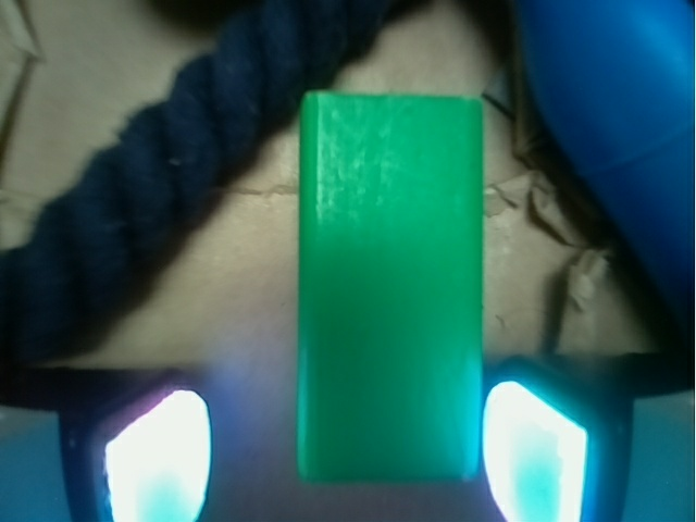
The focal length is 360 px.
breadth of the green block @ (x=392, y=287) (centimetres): 2.9
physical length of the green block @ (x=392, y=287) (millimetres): 60
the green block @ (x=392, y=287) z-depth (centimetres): 5.5
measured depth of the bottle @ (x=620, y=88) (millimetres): 47
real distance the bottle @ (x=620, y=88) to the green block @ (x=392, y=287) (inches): 1.7
